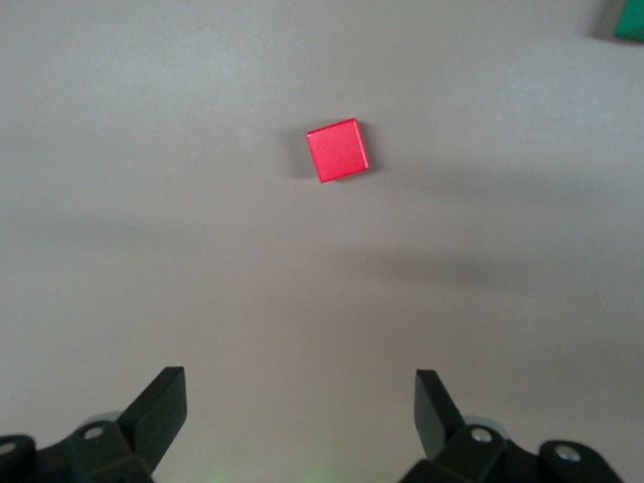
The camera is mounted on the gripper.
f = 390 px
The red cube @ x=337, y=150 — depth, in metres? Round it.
0.37m or so.
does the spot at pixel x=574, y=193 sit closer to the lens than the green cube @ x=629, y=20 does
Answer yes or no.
no
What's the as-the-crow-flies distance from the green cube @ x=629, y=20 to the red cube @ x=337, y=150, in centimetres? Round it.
That's roughly 30cm.
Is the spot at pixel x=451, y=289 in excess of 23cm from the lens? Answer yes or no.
yes
